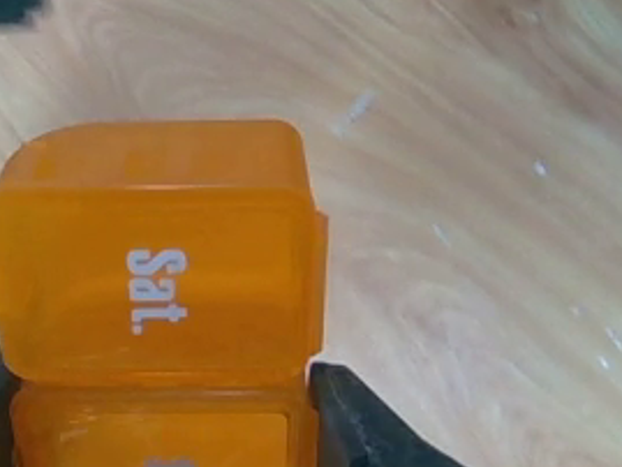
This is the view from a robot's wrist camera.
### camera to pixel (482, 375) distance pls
34.0 centimetres

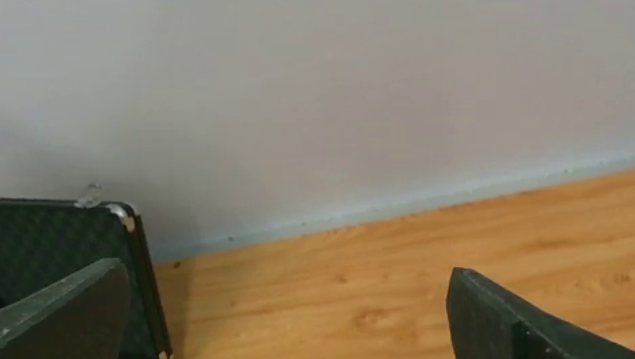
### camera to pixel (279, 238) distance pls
81.7 centimetres

